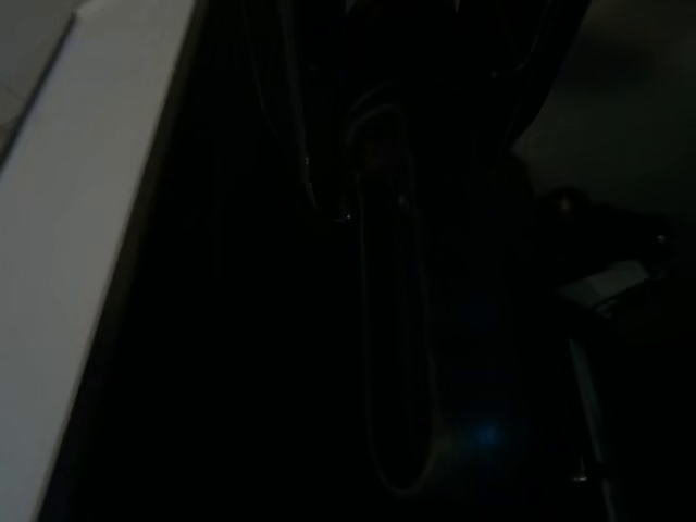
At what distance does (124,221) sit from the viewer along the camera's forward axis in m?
0.439

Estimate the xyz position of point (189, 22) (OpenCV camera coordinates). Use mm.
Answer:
(-209, -327, 568)

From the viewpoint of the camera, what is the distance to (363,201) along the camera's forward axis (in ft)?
0.205

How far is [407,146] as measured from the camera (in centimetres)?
5.9

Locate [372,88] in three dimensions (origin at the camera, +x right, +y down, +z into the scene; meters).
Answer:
(0.004, -0.026, 0.062)

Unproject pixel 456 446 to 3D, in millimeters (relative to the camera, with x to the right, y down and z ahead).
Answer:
(13, 22, 53)

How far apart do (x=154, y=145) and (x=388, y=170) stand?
477mm

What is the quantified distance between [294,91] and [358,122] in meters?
0.011

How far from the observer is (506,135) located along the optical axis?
0.067 meters

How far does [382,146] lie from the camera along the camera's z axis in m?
0.062

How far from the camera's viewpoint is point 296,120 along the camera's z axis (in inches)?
2.56

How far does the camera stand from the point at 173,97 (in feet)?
1.632

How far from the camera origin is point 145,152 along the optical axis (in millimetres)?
478

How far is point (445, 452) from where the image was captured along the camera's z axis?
2.08 inches

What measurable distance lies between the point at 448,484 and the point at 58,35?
3.536 ft

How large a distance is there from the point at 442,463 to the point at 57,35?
108.1 cm
